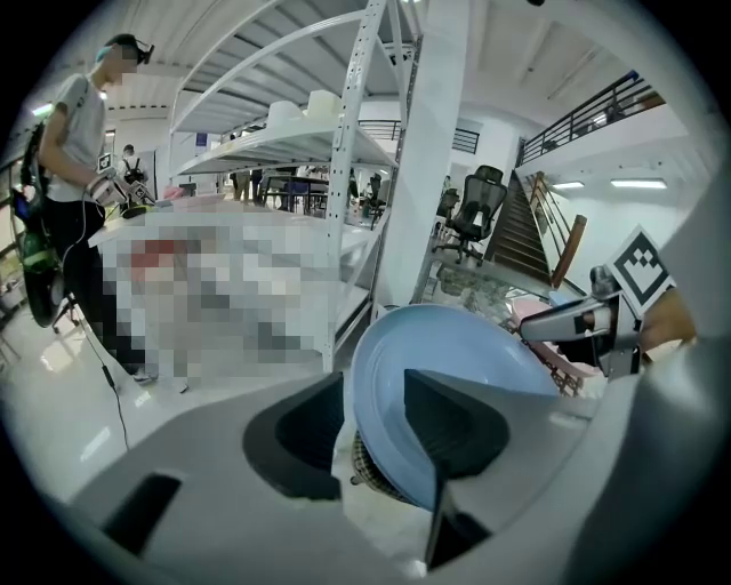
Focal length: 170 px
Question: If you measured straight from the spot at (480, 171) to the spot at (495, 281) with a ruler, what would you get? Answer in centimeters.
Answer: About 168.1 centimeters.

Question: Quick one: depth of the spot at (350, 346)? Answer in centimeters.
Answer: About 97.4 centimeters.

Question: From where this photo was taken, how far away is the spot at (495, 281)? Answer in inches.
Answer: About 20.4 inches.

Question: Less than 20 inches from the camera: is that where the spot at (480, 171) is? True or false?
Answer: False.

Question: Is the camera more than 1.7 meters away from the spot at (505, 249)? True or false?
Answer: True.

